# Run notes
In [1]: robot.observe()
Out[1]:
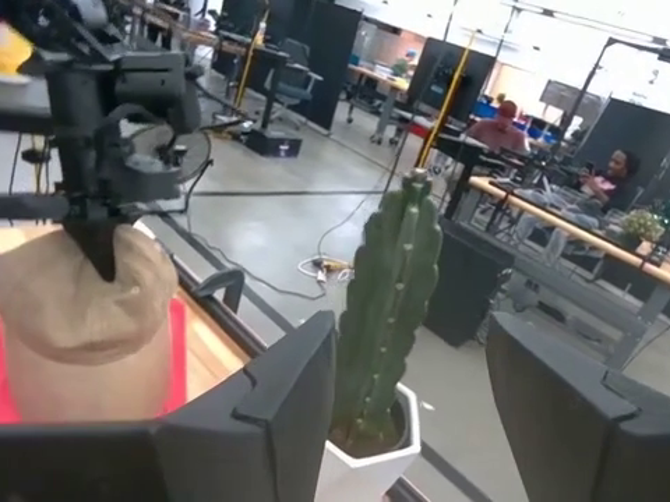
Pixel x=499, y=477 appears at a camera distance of 5.9 ft.
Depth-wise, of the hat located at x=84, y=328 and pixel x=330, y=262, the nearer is the hat located at x=84, y=328.
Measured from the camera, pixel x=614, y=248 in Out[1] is 7.3 ft away.
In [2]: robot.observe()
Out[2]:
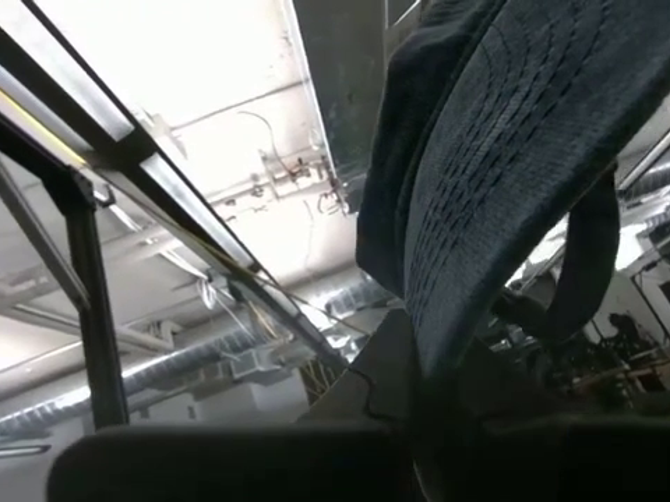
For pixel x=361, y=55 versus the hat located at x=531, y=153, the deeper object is pixel x=361, y=55.
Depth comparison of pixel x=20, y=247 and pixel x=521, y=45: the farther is pixel x=20, y=247.
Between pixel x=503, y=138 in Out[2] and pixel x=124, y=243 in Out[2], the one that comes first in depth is pixel x=503, y=138 in Out[2].
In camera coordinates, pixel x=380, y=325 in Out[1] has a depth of 1.2 ft.
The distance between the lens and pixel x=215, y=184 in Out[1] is 12.4 ft.
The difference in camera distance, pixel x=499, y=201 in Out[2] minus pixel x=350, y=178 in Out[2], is -9.7 ft.
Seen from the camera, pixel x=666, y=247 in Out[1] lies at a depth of 7.6 ft.
